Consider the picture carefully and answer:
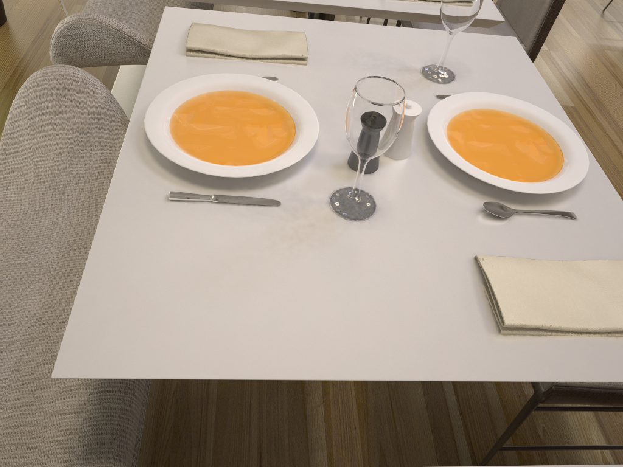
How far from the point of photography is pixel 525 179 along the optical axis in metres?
1.00

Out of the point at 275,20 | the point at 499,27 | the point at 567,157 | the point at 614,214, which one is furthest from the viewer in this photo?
the point at 499,27

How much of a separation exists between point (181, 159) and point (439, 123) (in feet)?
1.68

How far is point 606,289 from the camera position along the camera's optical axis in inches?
32.9

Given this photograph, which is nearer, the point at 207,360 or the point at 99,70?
the point at 207,360

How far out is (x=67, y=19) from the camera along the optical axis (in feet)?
4.71

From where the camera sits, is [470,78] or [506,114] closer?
[506,114]

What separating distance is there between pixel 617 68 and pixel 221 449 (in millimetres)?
2987

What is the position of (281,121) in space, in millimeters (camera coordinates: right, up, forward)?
(-58, 172, 1041)

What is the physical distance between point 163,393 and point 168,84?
820mm

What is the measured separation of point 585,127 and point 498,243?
80.0 inches

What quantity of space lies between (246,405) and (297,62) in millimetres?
894

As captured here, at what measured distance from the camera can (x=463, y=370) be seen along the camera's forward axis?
73 cm

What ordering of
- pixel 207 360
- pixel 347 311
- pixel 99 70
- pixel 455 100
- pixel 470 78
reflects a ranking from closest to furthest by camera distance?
pixel 207 360, pixel 347 311, pixel 455 100, pixel 470 78, pixel 99 70

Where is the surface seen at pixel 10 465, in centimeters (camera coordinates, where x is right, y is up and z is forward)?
(-46, -39, 83)

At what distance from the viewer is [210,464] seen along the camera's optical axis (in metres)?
1.32

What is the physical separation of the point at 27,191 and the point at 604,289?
1.20 meters

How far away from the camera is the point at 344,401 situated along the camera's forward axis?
1.48 meters

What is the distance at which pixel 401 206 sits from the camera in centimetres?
94

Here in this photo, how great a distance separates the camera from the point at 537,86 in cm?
130

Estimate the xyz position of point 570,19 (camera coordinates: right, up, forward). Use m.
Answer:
(1.69, 1.25, 3.51)

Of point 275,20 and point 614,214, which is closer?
point 614,214

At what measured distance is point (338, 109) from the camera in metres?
1.13
